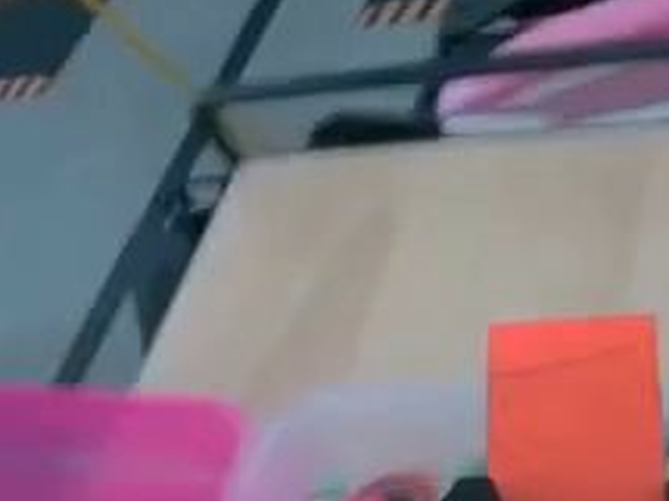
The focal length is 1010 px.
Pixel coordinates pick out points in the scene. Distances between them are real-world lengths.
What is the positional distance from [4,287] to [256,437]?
197.8 cm

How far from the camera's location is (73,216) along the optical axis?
2219 mm

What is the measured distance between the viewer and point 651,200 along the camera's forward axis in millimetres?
306

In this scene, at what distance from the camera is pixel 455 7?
65.0cm

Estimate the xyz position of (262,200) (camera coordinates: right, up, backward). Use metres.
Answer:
(-0.024, 0.018, -0.384)

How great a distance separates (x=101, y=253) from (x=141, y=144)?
1.049 ft

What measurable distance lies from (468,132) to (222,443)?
0.320 m

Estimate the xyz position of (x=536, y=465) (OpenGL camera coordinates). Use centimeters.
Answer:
(2.1, -2.2, -10.0)

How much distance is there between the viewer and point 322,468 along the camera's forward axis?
26.0 cm

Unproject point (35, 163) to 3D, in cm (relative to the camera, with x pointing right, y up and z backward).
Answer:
(-65.0, 18.7, -241.0)

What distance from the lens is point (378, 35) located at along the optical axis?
2258 mm

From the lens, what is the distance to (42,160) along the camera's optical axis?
2409 millimetres

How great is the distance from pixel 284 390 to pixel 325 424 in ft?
0.176

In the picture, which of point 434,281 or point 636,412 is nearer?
point 636,412

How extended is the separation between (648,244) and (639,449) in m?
0.206

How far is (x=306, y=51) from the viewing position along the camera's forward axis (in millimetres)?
2318

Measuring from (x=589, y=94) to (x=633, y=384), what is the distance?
44.8 centimetres

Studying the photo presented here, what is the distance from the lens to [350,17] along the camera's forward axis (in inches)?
92.50

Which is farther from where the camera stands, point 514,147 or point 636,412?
point 514,147

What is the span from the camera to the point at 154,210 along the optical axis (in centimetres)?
211.4
